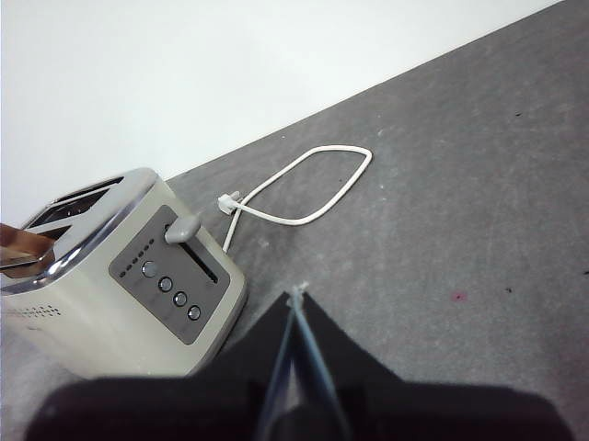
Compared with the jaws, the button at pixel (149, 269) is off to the left.
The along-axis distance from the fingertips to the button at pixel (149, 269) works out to 8 inches.
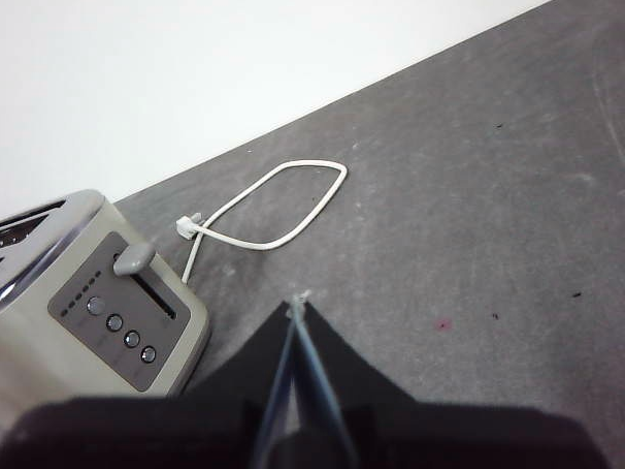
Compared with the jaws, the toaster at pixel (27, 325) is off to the left.
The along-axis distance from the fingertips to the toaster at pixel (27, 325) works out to 6 inches.
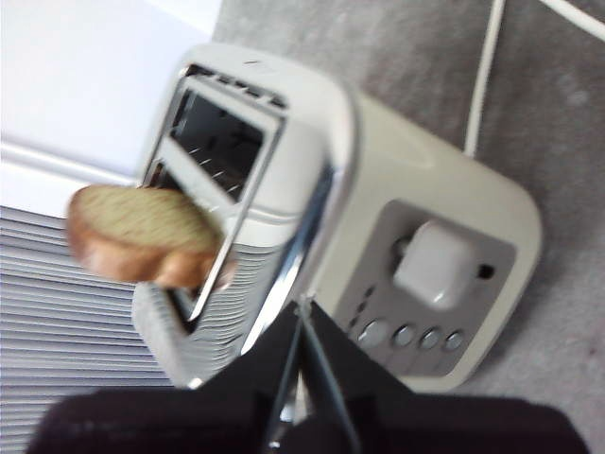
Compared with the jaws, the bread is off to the left.
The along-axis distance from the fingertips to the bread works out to 4 inches.
